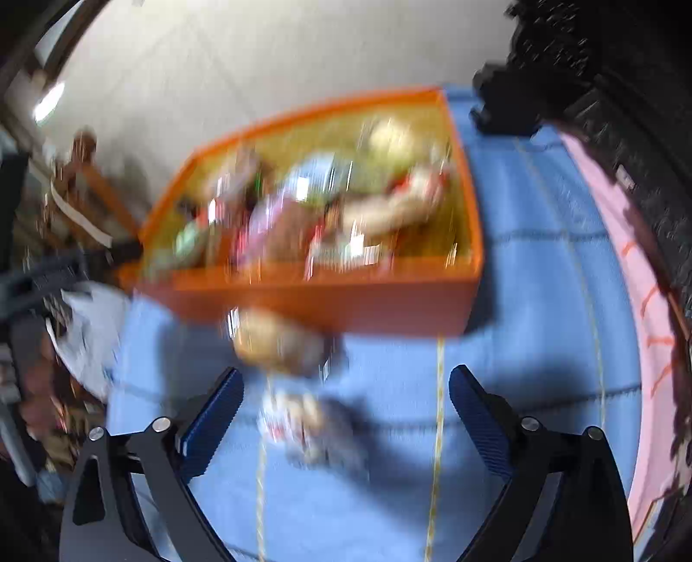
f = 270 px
[request] Distance of the point at (384, 435) from the lens (cm)? Reply in plain English.
[reply] Close to 17.7 cm.
[request] distance from camera to the point at (296, 358) (cm)? Reply in plain English.
[reply] The camera is 18.6 cm from the point at (296, 358).
[request] Quick one: depth of the point at (549, 428) (cm)? Reply in plain English.
[reply] 13.9 cm from the camera.
